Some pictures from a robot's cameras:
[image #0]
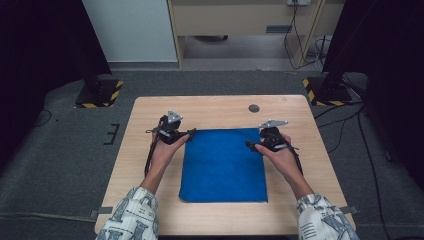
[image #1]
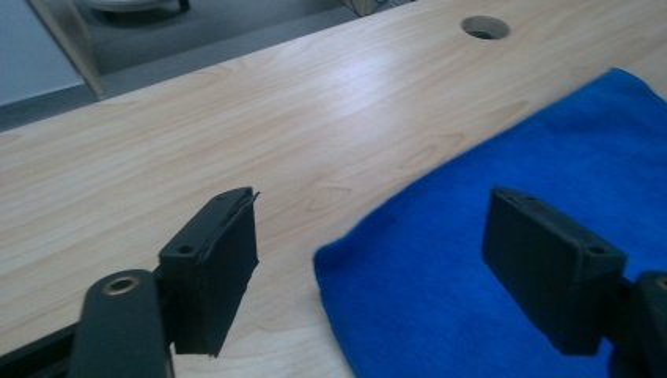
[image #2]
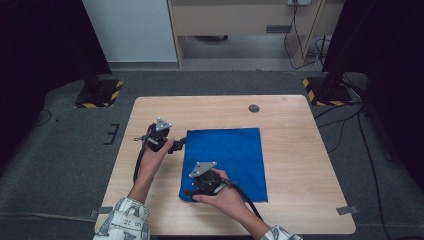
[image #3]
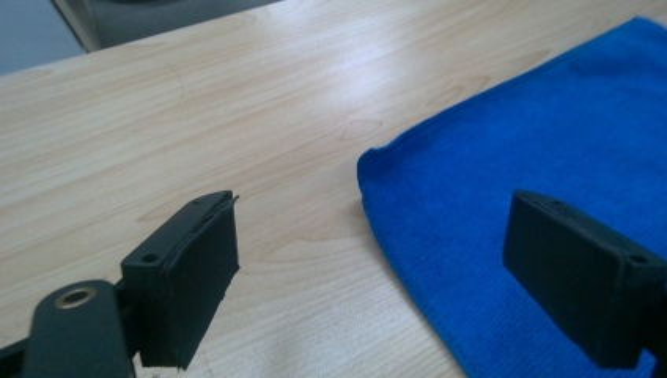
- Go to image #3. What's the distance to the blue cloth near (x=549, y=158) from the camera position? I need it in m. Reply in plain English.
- Around 0.208 meters.
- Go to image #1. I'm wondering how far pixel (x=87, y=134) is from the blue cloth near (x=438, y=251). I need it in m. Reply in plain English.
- About 0.267 meters apart.
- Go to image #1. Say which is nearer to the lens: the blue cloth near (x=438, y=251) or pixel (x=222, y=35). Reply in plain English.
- The blue cloth near (x=438, y=251) is nearer the lens.
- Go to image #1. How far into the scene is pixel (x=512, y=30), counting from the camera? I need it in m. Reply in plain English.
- It's about 0.345 meters away.
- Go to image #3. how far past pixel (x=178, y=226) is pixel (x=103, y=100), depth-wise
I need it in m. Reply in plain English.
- 0.164 meters, approximately.
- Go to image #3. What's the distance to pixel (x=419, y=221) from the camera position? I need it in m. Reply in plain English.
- About 0.183 meters from the camera.
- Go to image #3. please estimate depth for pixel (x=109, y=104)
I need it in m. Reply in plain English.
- That's 0.238 meters.
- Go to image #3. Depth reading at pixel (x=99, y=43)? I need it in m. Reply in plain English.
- Estimated at 1.280 meters.
